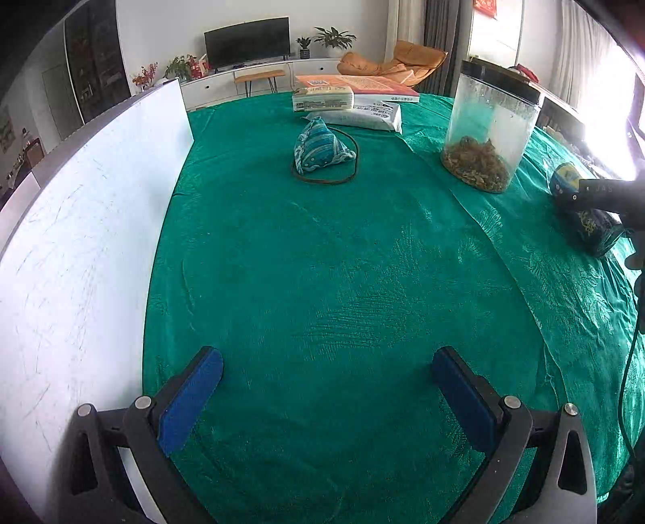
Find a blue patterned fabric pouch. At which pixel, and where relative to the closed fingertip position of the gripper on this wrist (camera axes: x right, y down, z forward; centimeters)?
(321, 147), offset (-0.3, -14.4, 5.6)

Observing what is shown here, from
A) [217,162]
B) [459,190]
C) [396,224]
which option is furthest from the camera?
[217,162]

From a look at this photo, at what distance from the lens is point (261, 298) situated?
0.442 ft

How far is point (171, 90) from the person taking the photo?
0.18 meters

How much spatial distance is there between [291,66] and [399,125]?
8.524 feet

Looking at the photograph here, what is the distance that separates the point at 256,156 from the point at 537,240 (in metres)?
0.29

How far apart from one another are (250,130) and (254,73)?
2519mm

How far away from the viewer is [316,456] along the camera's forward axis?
0.09 metres

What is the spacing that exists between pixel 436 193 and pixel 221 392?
0.21 metres

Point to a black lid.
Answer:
[500, 80]

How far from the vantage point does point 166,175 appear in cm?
18.6

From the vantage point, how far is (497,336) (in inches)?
4.67

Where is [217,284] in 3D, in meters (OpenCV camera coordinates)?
(-0.065, 0.003, 0.140)

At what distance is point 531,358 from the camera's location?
108mm

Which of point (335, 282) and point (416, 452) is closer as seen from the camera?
point (416, 452)

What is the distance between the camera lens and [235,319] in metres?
0.13

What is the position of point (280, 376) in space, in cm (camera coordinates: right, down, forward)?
(-2.1, 4.6, 11.1)

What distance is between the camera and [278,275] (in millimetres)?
144

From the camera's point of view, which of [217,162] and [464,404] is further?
[217,162]
